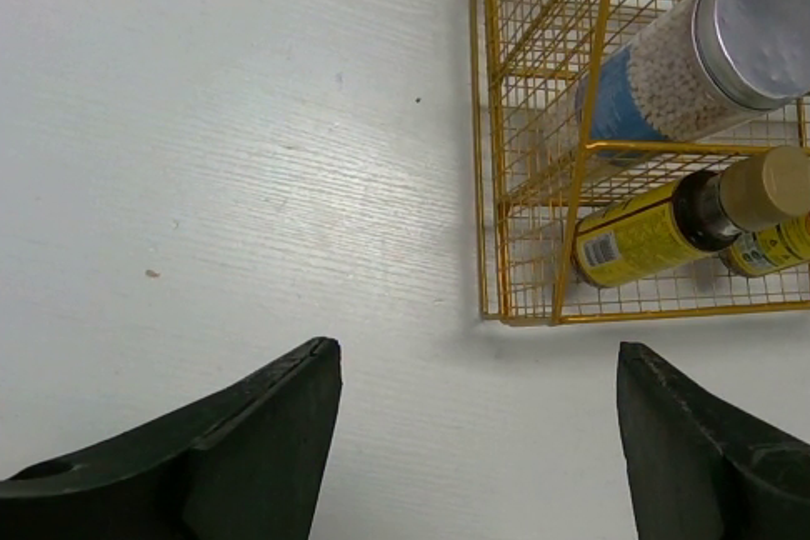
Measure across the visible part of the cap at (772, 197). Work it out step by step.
Actual size ≈ 2.6 cm
Edge pixels: (757, 156), (781, 222)
Size in pixels = √((781 − 757)² + (222 − 156)²) = 70 px
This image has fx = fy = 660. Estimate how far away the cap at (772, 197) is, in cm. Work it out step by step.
Depth = focal length × actual size ÷ size in pixels = 660 × 2.6 ÷ 70 = 24.5 cm
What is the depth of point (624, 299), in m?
0.432
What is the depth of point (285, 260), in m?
0.372
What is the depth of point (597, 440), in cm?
41.9
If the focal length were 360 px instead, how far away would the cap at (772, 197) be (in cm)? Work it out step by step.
Depth = focal length × actual size ÷ size in pixels = 360 × 2.6 ÷ 70 = 13.4 cm
